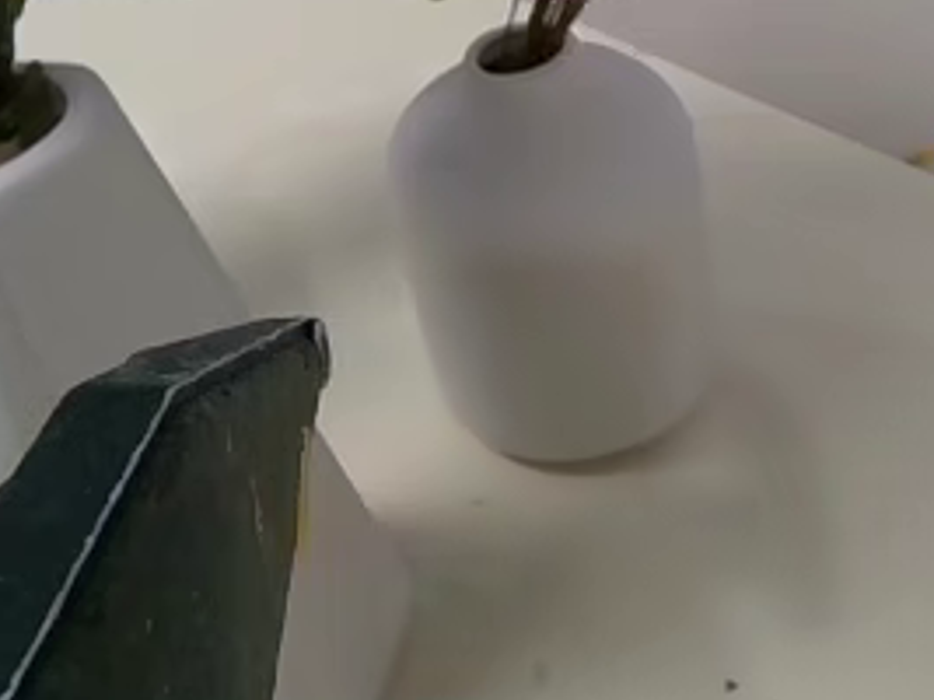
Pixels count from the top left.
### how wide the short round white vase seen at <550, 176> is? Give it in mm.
The width of the short round white vase seen at <550, 176> is 66 millimeters.

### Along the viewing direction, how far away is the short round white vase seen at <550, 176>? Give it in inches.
From the lens, the short round white vase seen at <550, 176> is about 11.3 inches away.

